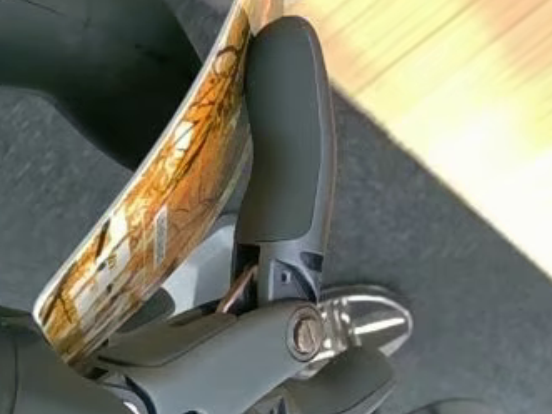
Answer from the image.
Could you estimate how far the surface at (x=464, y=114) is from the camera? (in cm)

23.1

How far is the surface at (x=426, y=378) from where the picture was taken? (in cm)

199.6

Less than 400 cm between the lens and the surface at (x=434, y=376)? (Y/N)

Y

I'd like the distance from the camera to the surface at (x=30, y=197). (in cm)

125.4

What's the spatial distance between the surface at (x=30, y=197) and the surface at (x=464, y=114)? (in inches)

44.8

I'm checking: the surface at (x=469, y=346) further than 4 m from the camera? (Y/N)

N

